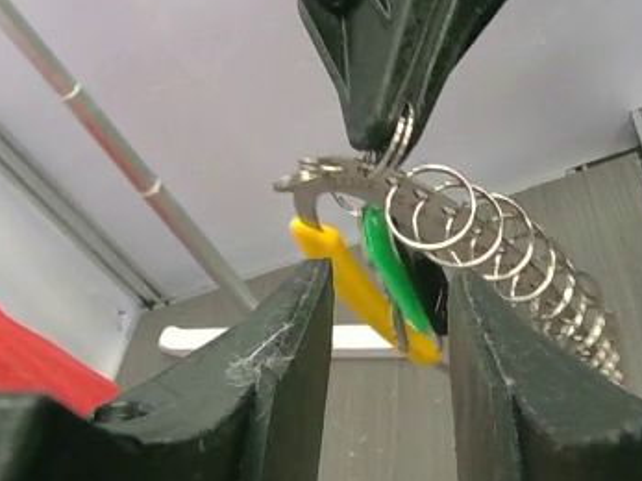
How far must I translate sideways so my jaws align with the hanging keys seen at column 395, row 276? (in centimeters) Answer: right: 0.1
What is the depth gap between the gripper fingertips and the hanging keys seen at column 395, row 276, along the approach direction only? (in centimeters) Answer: 2.1
